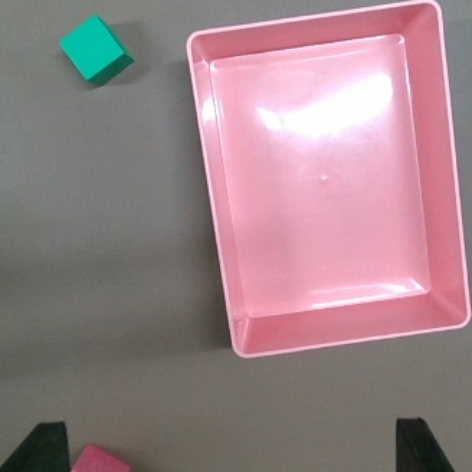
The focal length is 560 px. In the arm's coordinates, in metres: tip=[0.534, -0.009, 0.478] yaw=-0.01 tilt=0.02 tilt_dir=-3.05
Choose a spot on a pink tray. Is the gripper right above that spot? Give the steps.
Pink tray: pixel (225, 238)
Going straight down, the gripper lands at: (264, 228)
Gap right in the image ≈ -0.041 m
Gap up in the image ≈ -0.003 m
Image right, in the arm's axes = (cos(yaw), sin(yaw)) = (cos(-0.01), sin(-0.01)) = (1.000, -0.010)
Image up, in the arm's axes = (-sin(yaw), cos(yaw)) = (0.010, 1.000)
Move = gap right · image right + gap up · image up = -0.041 · (1.000, -0.010) + (-0.003) · (0.010, 1.000) = (-0.041, -0.003) m
New position = tip + move = (0.534, -0.009) + (-0.041, -0.003) = (0.493, -0.012) m
Distance to move = √((-0.041)² + (-0.003)²) = 0.041 m
Lined up (within 0.02 m)? 0.041 ≥ 0.02, so no
